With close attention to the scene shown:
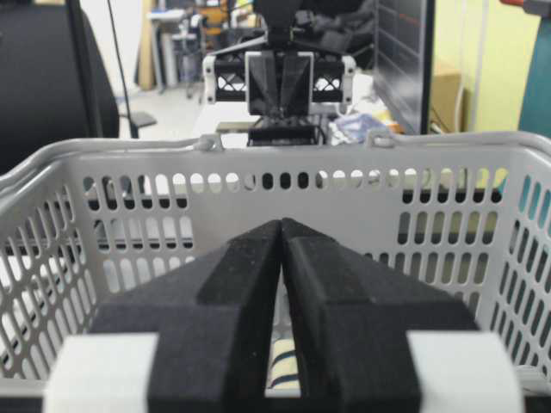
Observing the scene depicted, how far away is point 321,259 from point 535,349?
1.332 feet

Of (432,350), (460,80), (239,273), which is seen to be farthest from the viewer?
(460,80)

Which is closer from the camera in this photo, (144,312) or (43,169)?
(144,312)

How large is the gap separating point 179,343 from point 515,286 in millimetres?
469

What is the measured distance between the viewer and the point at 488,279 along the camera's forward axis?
1.727 ft

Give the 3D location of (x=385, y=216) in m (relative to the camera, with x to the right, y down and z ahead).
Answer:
(0.104, 0.002, 0.515)

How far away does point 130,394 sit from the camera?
0.260ft

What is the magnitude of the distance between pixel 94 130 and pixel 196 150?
559 mm

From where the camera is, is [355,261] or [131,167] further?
[131,167]

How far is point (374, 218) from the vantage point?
1.694ft

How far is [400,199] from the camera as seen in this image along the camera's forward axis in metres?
0.507

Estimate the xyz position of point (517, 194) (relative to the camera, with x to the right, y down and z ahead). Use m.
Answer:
(0.215, -0.017, 0.488)

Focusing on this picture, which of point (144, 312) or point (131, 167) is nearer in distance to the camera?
point (144, 312)

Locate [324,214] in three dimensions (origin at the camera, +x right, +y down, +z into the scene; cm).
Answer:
(4.8, 0.0, 51.7)

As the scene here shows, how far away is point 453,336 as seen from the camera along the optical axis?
0.262ft

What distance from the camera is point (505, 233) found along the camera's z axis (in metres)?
0.504

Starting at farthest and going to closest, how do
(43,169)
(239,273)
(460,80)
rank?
(460,80) → (43,169) → (239,273)

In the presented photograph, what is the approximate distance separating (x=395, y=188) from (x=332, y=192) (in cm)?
5.6

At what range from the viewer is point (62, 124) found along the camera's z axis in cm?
133.2

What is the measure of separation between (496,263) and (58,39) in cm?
116.8

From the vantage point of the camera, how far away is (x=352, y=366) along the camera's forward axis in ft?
0.253

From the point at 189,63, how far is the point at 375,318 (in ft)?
15.130

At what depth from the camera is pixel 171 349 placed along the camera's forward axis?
8.0cm
